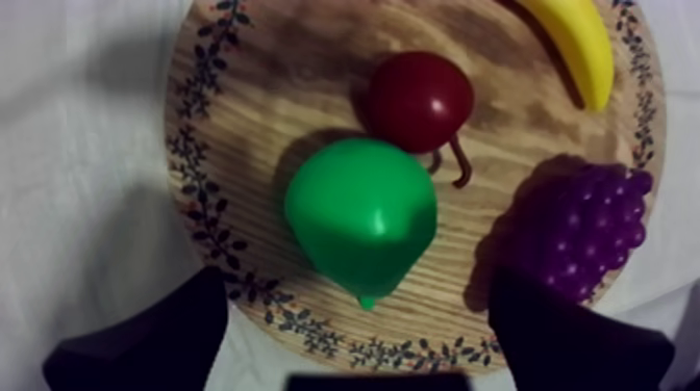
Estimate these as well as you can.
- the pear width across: 64mm
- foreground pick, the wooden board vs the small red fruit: the small red fruit
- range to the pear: 161mm
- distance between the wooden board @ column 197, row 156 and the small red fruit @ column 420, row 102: 116mm
